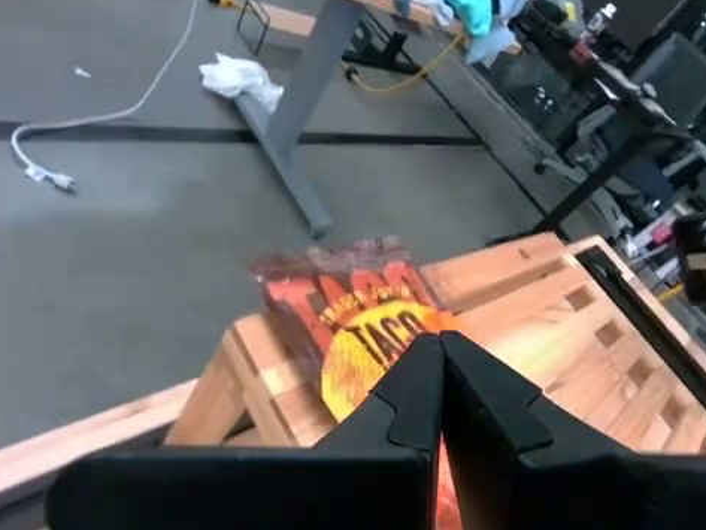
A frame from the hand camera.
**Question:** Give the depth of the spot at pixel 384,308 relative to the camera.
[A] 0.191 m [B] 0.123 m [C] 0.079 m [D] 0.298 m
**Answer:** [A]

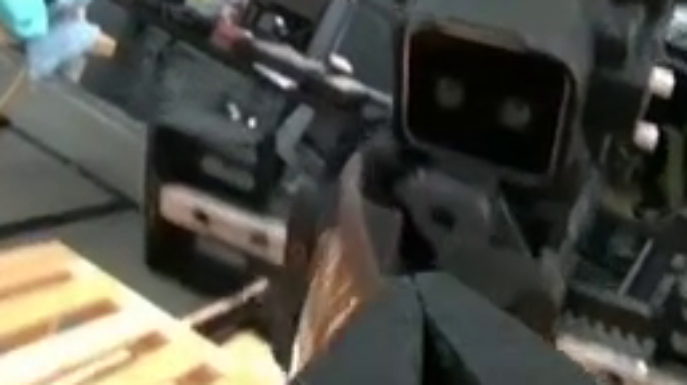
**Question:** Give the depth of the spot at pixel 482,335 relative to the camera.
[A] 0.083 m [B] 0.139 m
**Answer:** [A]

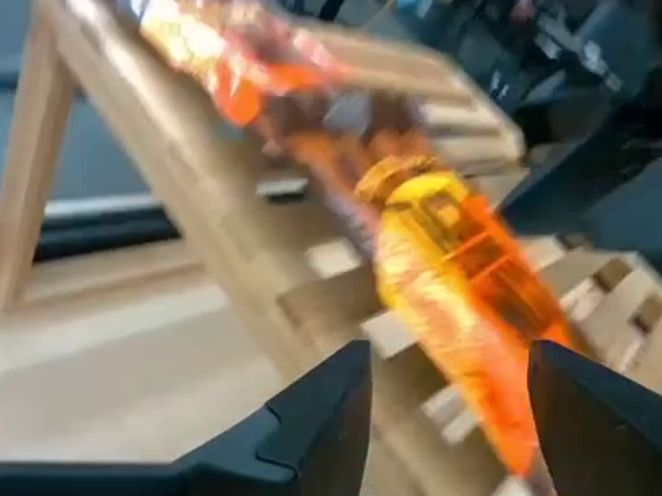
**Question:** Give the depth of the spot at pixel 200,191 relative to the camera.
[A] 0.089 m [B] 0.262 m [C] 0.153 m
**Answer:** [C]

